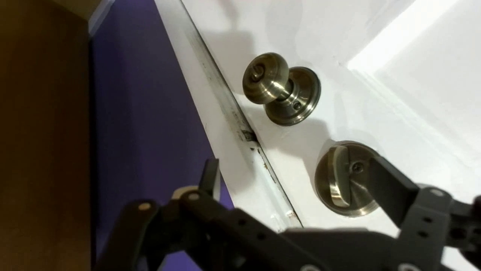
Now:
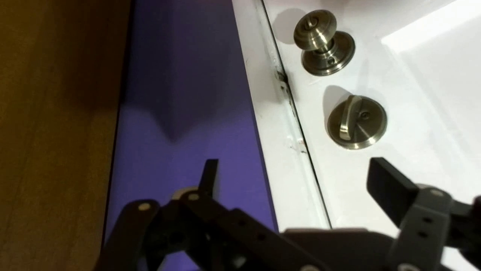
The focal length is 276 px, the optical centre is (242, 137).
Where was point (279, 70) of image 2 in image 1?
[244, 127]
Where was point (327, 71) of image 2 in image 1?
[299, 117]
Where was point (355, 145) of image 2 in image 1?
[361, 211]
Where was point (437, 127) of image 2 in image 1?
[456, 163]
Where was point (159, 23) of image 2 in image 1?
[118, 101]
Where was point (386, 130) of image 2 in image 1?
hidden
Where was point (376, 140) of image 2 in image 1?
hidden
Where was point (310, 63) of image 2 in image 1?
[276, 113]
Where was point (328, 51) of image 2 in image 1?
[290, 94]
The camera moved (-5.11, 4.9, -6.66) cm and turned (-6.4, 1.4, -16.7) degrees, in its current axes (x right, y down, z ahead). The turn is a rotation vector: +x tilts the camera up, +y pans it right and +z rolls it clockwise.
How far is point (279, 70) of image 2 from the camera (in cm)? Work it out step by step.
In image 1: (244, 127)
Lens distortion: small
Without the rotation = (244, 127) rotated by (6.4, -1.4, 16.7) degrees = (245, 96)
Disparity in x = 245 − 279 = -34 px
Pixels from centre = 245 − 242 = 3 px
Depth = (focal length × move right − pixels from centre × move ahead) / disparity = (276 × (-5.11) − 3 × (-6.66)) / (-34) = (-1410.36 − (-19.98)) / (-34) = -1390.38 / (-34) = 40.9 cm
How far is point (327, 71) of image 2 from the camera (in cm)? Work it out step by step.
In image 1: (299, 117)
Lens distortion: small
Without the rotation = (299, 117) rotated by (6.4, -1.4, 16.7) degrees = (301, 103)
Disparity in y = 103 − 71 = 32 px
Pixels from centre = 103 − 137 = -34 px
Depth = (focal length × move down − pixels from centre × move ahead) / disparity = (276 × 4.9 − (-34) × (-6.66)) / 32 = (1352.4 − 226.44) / 32 = 1125.96 / 32 = 35.2 cm
